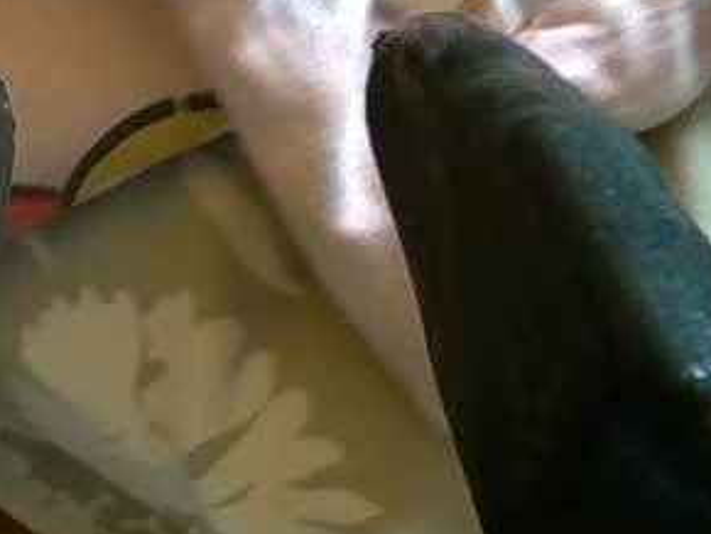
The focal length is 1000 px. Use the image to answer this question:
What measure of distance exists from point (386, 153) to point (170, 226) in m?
0.130

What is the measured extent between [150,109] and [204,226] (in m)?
0.033

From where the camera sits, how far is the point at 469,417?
0.082 metres

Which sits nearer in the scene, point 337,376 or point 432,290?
point 432,290

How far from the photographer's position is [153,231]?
228 mm

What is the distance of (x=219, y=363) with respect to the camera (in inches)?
9.03

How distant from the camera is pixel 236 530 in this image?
0.780ft

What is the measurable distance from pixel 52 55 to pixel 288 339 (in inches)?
3.24

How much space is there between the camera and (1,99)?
89mm

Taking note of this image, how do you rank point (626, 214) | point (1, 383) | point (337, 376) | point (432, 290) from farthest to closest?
point (1, 383), point (337, 376), point (432, 290), point (626, 214)

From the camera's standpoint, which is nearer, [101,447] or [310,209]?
[310,209]

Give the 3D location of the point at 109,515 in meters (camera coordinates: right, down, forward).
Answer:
(-0.091, 0.092, 0.356)

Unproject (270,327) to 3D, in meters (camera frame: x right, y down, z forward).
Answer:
(-0.020, 0.014, 0.225)

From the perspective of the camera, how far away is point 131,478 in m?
0.250

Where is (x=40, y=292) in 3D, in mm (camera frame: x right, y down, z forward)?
(-80, 7, 239)

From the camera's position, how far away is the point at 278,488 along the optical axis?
232 mm

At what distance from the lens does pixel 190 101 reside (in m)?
0.203

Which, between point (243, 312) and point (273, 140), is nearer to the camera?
point (273, 140)

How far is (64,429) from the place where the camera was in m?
0.256

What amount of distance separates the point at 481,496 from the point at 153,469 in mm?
173

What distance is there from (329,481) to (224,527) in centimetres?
3.1

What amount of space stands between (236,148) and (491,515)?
149 millimetres

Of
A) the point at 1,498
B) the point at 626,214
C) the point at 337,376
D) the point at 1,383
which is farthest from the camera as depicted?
the point at 1,498
